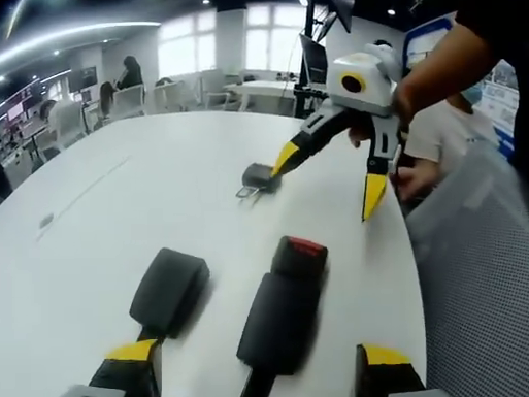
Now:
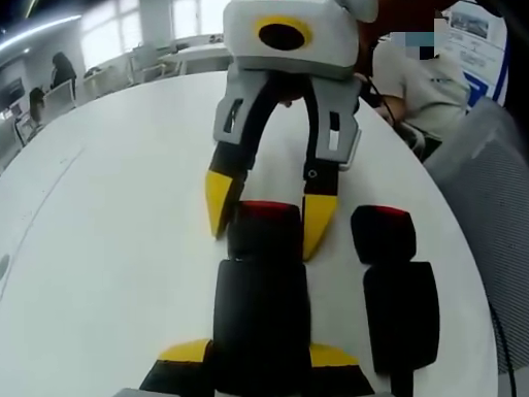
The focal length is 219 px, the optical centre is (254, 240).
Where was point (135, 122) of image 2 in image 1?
[173, 148]
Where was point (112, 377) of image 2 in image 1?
[87, 297]
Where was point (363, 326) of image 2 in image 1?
[245, 323]
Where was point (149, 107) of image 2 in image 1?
[188, 138]
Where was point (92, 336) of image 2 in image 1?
[88, 273]
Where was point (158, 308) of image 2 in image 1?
[130, 268]
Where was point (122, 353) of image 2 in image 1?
[99, 286]
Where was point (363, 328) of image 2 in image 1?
[244, 324]
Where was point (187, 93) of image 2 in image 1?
[222, 131]
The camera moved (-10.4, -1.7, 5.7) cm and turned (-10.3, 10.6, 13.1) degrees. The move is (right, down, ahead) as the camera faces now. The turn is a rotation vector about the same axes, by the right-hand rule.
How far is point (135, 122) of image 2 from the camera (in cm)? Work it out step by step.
Same point in image 1: (173, 148)
Lens distortion: too large to triangulate
Depth ≈ 31.0 cm
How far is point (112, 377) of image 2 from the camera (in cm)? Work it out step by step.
Same point in image 1: (87, 297)
Lens distortion: too large to triangulate
Depth ≈ 10.2 cm
